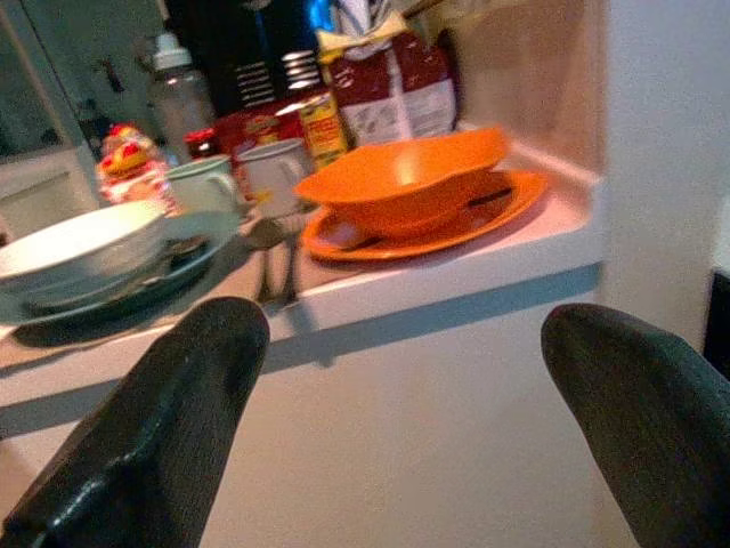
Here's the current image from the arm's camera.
**please estimate depth for point (192, 429)
A) 68 millimetres B) 113 millimetres**
A

**please estimate depth for point (670, 414)
A) 10 millimetres B) 64 millimetres C) 35 millimetres D) 19 millimetres**
B

**please estimate depth for point (635, 327)
A) 24 millimetres B) 139 millimetres C) 43 millimetres D) 77 millimetres**
D

**please estimate depth for point (607, 372)
A) 80 millimetres B) 40 millimetres C) 324 millimetres D) 161 millimetres**
A

**please estimate depth for point (533, 179)
A) 420 millimetres B) 801 millimetres**
A

**please estimate depth for point (209, 200)
A) 546 millimetres B) 769 millimetres**
A

**Could you estimate how far point (145, 51) is from the camera?
A) 384 millimetres B) 695 millimetres**
B

